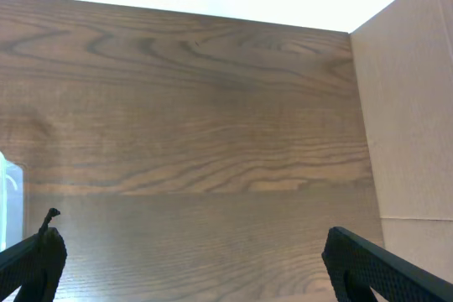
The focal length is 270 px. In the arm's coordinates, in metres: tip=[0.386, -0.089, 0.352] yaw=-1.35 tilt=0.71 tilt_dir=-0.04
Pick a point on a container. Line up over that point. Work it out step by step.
Container: at (5, 197)
Going straight down, the gripper lands at: (144, 226)
Offset right in the image ~ -0.169 m
Offset up in the image ~ 0.033 m
Image right, in the arm's axes = (cos(yaw), sin(yaw)) = (cos(-1.35), sin(-1.35)) = (0.219, -0.976)
Image up, in the arm's axes = (-sin(yaw), cos(yaw)) = (0.976, 0.219)
Move = offset right * image right + offset up * image up = -0.169 * (0.219, -0.976) + 0.033 * (0.976, 0.219) = (-0.005, 0.172) m
New position = tip + move = (0.386, -0.089) + (-0.005, 0.172) = (0.381, 0.083) m
Distance to move = sqrt((-0.005)**2 + 0.172**2) = 0.172 m
Already lined up (within 0.02 m)? 0.172 >= 0.02, so no
